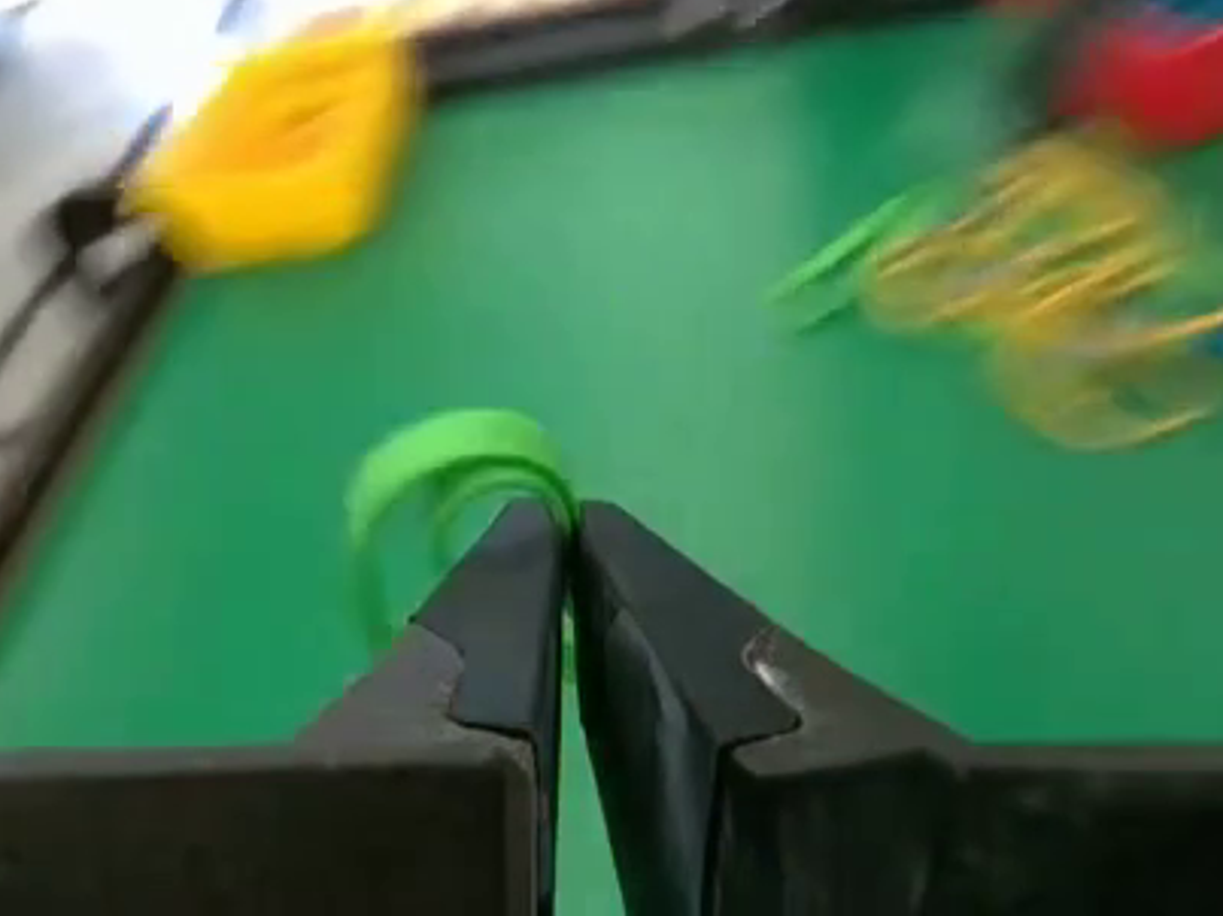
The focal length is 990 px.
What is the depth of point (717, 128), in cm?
49.4
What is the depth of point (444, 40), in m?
0.62
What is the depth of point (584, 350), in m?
0.41
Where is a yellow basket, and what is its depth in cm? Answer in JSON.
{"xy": [265, 183], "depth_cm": 47.2}
